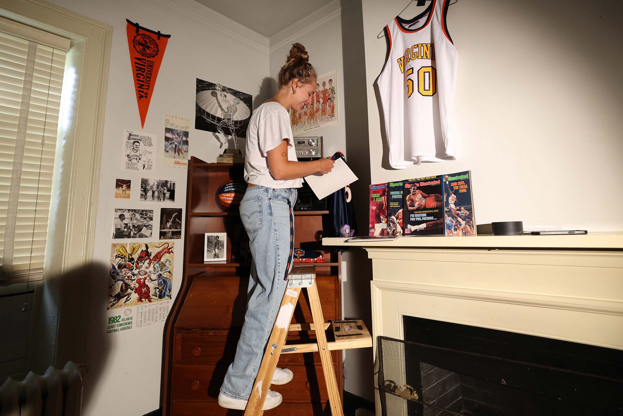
> Tell me the actual length of the sports illustrated magazine located at (458, 205). In meters, please.
About 0.27 m.
> Judging from the image, how far is the sports illustrated magazine located at (458, 205) from the blue jeans located at (262, 280)? In meters, please.
Around 0.90 m.
> Is the blue jeans located at (262, 280) bigger than the white sneaker located at (242, 403), or the other way around?
bigger is the blue jeans
> Distance of the sports illustrated magazine located at (458, 205) from the lens? In meters, please.
It's 1.56 m away.
